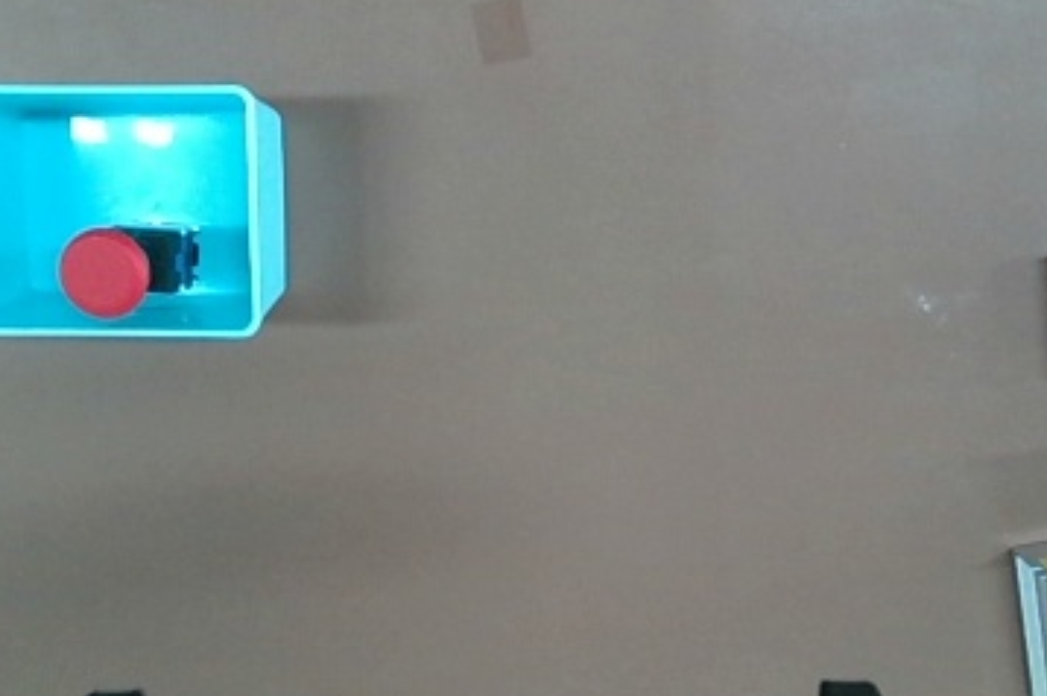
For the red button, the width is 3.7 centimetres.
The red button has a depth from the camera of 47.9 centimetres.
